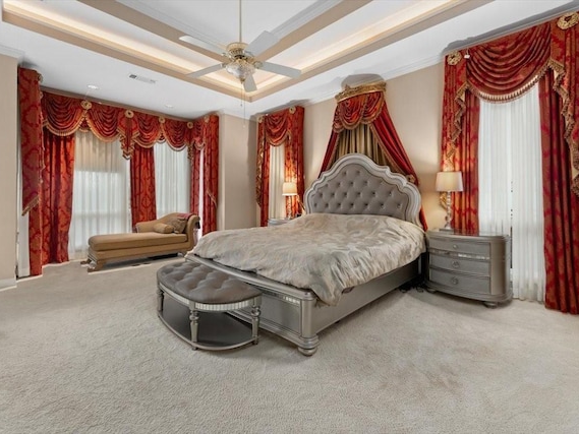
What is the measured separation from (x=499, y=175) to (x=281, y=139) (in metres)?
3.81

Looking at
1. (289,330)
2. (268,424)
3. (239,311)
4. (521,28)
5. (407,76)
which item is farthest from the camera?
(407,76)

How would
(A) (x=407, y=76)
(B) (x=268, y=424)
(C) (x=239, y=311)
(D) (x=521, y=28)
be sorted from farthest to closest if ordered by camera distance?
(A) (x=407, y=76) → (D) (x=521, y=28) → (C) (x=239, y=311) → (B) (x=268, y=424)

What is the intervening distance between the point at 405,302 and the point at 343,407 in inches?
73.2

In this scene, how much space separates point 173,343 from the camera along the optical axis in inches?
93.0

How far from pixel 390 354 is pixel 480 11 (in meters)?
3.34

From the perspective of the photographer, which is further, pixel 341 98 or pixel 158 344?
pixel 341 98

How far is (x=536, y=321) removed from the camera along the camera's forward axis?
267cm

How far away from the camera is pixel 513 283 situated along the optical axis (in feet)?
10.9

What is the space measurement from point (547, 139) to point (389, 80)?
223 cm

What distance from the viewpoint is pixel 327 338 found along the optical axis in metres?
2.39

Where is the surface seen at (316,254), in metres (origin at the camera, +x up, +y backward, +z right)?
(-0.29, -2.29, 0.22)

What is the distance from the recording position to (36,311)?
303 centimetres

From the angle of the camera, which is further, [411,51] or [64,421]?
[411,51]

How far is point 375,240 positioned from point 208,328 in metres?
1.80

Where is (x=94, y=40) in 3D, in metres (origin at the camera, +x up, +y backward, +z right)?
(2.20, -3.77, -2.42)

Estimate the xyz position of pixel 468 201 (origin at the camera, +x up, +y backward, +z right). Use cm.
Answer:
(19, -362, 223)

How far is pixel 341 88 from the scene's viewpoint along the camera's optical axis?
4995 millimetres

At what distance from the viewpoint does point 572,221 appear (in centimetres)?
286

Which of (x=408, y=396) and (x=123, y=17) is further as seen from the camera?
(x=123, y=17)

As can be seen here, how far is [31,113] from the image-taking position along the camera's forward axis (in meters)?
4.28

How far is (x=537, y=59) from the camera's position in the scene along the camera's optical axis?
302 centimetres

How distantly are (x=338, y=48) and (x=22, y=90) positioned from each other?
4.42 meters
